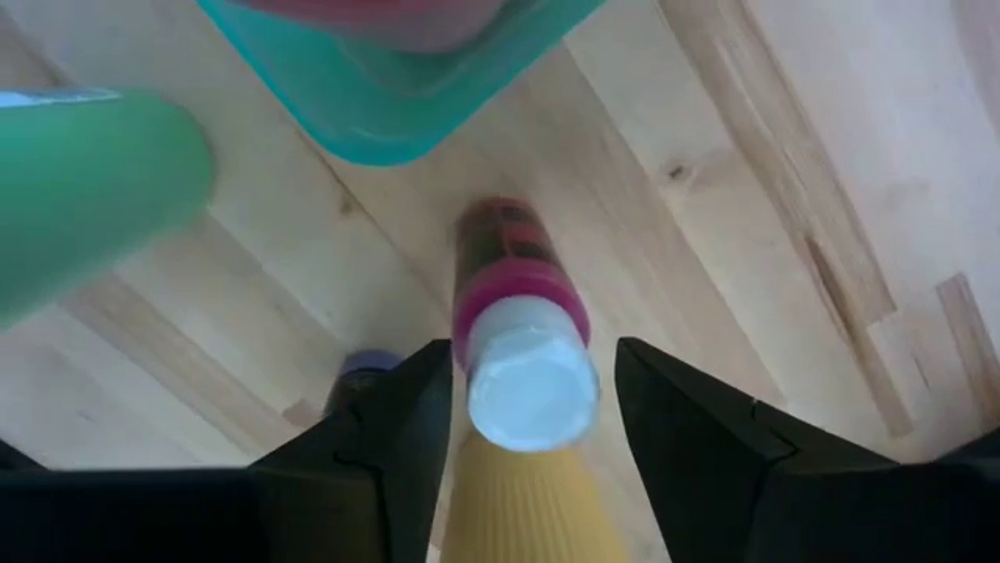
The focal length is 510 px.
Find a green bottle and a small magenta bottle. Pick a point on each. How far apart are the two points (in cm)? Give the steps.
Green bottle: pixel (105, 158), depth ~ 12.5 cm
Small magenta bottle: pixel (522, 326), depth ~ 10.1 cm
Gap in the image plane ~ 10.9 cm
Depth gap = 12.5 - 10.1 = 2.4 cm
Total distance = sqrt(gap in the image plane**2 + depth gap**2) = sqrt(10.9**2 + 2.4**2) = 11.2 cm
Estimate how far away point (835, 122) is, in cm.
18.2
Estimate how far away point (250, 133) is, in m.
0.171
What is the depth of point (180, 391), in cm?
20.8
